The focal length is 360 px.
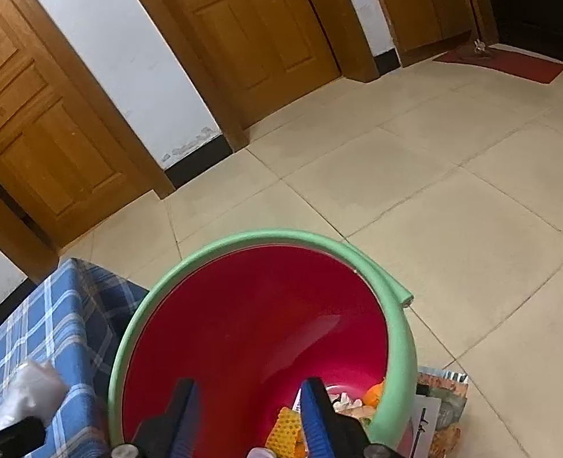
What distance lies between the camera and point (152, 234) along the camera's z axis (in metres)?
1.55

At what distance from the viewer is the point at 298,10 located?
181.6 cm

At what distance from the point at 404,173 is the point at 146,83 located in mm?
1185

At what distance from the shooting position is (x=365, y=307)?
0.28 m

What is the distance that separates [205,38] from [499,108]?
1455mm

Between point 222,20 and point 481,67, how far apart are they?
1.43 metres

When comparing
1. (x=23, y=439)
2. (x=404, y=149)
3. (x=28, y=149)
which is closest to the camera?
(x=23, y=439)

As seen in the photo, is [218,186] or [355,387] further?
[218,186]

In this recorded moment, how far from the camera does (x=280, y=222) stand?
1.23 meters

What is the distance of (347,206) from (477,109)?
32.30 inches

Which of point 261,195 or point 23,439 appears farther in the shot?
point 261,195

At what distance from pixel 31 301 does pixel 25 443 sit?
1.055 ft

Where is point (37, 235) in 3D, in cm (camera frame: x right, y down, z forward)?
(-151.4, -3.0, 184.3)

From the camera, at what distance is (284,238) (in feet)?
0.94

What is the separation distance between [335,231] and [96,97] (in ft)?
4.04

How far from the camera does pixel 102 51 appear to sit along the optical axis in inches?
51.95

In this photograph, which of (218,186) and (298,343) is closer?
(298,343)

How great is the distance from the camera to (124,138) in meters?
1.56

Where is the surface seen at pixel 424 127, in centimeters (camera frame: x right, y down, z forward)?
(59.1, -43.9, 135.3)

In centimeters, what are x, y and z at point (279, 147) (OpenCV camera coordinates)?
(-0.6, -38.9, 166.7)

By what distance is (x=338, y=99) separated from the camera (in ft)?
6.10

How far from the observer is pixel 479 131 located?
1.21m

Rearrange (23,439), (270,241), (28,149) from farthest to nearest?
(28,149) > (270,241) > (23,439)
